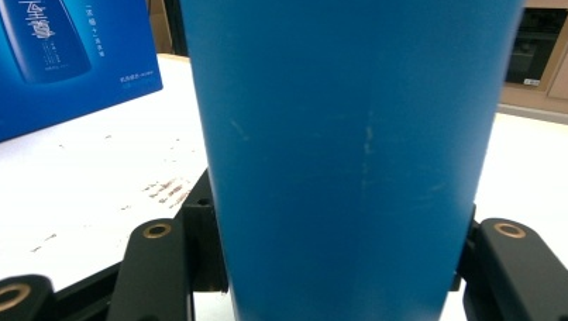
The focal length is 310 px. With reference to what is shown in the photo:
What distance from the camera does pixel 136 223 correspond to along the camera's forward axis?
0.669 feet

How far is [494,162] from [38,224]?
0.347 m

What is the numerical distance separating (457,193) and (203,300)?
0.458ft

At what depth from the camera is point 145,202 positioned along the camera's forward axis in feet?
0.732

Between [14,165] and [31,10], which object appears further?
[31,10]

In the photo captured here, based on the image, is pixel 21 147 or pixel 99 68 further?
pixel 99 68

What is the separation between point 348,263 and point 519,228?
47 mm

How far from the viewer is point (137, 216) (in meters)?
0.210

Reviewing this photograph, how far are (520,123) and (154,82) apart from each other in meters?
0.451

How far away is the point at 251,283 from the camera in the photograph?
0.211ft

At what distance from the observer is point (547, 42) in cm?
179.2

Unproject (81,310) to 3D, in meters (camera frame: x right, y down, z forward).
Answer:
(-0.042, 0.031, 0.064)

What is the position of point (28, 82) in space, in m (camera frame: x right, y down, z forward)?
(-0.262, -0.080, 0.314)

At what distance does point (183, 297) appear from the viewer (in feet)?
0.180

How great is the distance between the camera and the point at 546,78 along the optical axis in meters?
1.836

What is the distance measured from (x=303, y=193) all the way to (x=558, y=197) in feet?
0.831

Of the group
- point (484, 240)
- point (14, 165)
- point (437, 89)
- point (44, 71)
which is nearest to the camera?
point (437, 89)

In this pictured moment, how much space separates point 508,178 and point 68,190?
34.1cm

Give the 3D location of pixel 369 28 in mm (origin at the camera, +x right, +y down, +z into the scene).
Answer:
(10, -16, 37)

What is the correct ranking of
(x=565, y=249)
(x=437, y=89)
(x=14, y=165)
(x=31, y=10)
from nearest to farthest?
(x=437, y=89) → (x=565, y=249) → (x=14, y=165) → (x=31, y=10)

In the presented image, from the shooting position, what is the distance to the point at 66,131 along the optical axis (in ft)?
1.086

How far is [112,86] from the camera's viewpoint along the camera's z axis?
38.3 cm

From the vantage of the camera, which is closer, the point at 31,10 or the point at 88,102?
the point at 31,10
